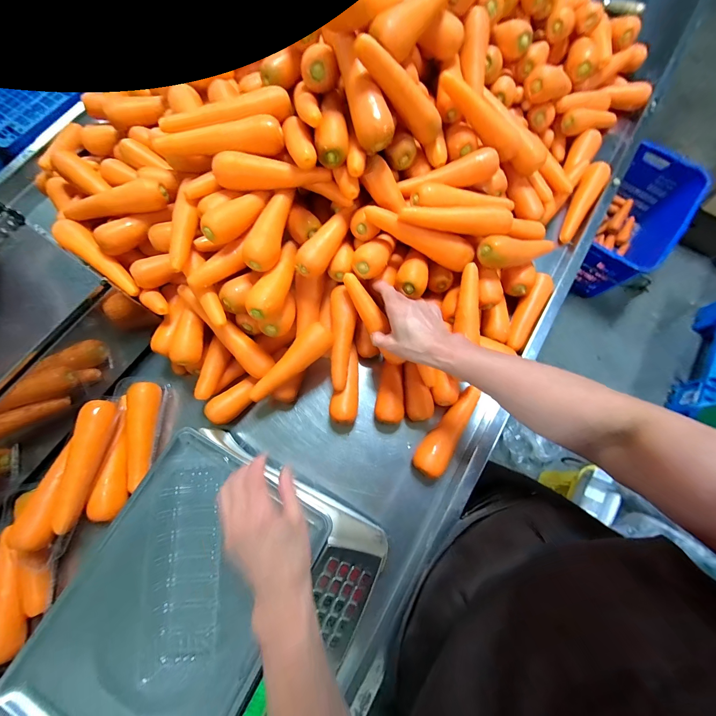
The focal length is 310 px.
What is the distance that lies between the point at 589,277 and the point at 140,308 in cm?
161.1

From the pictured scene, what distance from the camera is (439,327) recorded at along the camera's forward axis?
416 mm

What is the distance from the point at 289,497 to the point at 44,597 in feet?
1.465

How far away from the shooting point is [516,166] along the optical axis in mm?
539

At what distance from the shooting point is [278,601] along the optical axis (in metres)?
0.274

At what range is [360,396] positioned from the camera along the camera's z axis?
1.776 ft

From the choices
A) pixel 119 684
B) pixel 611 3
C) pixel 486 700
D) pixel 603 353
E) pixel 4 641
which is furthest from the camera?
pixel 603 353

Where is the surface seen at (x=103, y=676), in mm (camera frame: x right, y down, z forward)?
(-282, 353, 342)

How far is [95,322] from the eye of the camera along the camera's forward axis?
0.548m

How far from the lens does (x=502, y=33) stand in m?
0.526

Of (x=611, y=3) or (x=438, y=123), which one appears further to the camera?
(x=611, y=3)

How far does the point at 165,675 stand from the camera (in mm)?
340

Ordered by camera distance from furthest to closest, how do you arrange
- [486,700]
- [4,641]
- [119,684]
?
[4,641], [119,684], [486,700]

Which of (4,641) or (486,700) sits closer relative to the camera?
(486,700)

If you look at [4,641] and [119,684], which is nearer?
[119,684]

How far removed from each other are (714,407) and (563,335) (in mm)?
544

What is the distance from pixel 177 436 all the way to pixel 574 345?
161.6 cm

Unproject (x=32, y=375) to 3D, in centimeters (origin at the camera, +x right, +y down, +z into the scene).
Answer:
(-46.0, 2.5, 43.6)

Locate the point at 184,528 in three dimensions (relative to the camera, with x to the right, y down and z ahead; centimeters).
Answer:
(-22.1, 21.8, 39.3)

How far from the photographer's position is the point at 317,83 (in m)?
0.435

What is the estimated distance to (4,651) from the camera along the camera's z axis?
41.9 cm

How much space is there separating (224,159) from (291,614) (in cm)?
55.9

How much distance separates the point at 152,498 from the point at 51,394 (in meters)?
0.266
